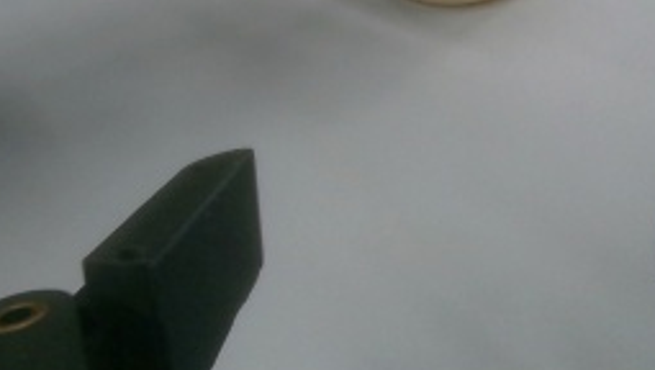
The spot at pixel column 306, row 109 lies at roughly 29.2 centimeters from the camera.
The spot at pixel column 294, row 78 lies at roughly 31.1 centimeters from the camera.
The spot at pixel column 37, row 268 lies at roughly 25.4 centimeters from the camera.
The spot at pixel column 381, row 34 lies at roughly 32.5 centimeters from the camera.
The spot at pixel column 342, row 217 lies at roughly 23.9 centimeters from the camera.
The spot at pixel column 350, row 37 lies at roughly 32.8 centimeters from the camera.
